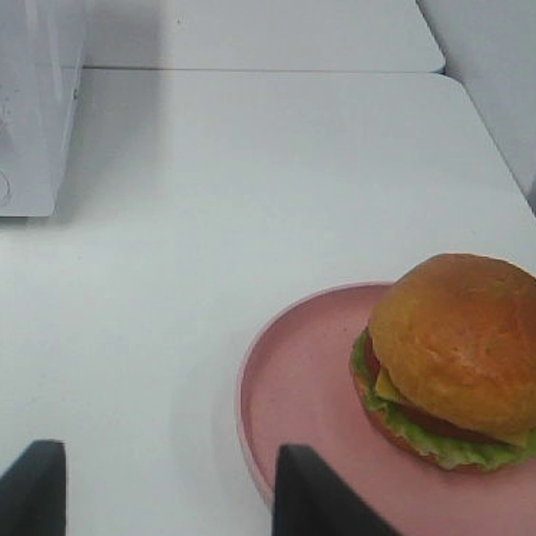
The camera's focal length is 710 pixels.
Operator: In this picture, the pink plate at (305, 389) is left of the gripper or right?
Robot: right
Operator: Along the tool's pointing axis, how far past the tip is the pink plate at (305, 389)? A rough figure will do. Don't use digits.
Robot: twenty-eight centimetres
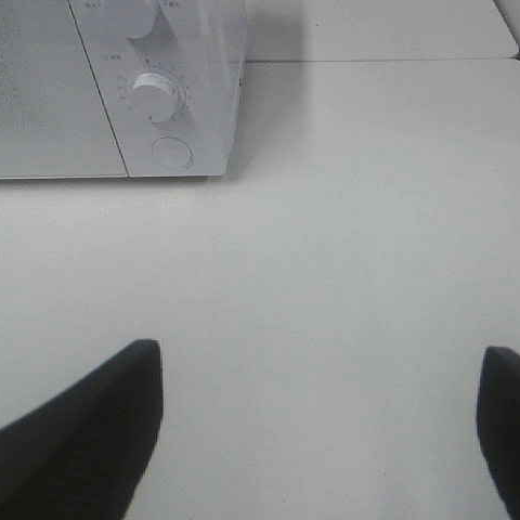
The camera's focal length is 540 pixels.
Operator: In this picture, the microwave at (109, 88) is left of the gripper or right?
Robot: left
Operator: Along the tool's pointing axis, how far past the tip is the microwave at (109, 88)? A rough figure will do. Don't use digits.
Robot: thirty-six centimetres
